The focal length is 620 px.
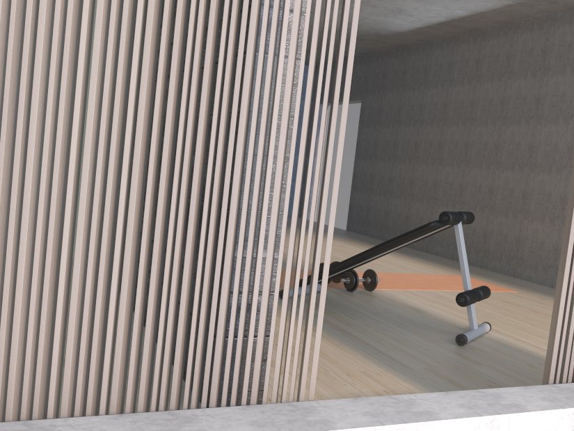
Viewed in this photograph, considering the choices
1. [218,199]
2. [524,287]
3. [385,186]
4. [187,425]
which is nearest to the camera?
[187,425]

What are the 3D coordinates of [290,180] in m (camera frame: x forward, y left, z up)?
(1.65, -0.01, 0.09)

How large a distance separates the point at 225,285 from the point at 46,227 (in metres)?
0.46

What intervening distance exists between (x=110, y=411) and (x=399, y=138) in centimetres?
754

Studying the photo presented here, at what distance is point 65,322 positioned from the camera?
4.91 ft

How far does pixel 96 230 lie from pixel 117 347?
0.97ft

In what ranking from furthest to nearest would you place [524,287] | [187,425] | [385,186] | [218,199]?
[385,186] > [524,287] > [218,199] > [187,425]

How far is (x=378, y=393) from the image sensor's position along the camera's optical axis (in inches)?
102

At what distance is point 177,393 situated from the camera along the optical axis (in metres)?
1.60

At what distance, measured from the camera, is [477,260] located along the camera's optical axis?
23.2 feet

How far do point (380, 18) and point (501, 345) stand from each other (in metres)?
4.80

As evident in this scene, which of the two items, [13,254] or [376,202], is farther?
[376,202]

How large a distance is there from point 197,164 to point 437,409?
98 centimetres

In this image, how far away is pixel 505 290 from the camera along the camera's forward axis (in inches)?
221

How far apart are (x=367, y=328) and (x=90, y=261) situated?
8.16ft

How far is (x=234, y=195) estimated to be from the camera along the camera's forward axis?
1.59 meters

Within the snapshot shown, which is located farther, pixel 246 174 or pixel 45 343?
pixel 246 174

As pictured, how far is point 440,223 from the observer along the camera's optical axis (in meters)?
3.70

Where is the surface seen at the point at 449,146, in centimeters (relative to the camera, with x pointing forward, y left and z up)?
(766, -202, 86)

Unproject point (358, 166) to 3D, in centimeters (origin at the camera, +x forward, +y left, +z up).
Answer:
(957, -111, 76)

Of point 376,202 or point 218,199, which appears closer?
point 218,199

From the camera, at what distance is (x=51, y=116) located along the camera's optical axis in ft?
4.56

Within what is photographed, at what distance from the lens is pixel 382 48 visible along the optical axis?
8.99 metres
